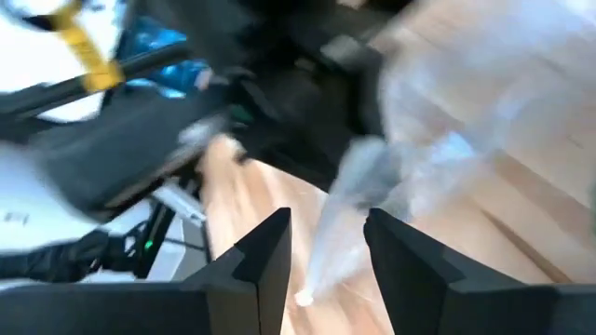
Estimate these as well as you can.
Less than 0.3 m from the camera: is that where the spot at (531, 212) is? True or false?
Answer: true
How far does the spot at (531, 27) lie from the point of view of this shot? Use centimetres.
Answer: Roughly 13.7 cm.
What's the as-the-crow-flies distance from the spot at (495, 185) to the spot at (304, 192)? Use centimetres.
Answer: approx 14.1 cm
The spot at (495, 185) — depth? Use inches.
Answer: 5.3 in from the camera.
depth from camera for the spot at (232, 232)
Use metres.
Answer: Somewhere near 0.332 m.
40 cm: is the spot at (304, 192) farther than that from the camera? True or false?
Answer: false
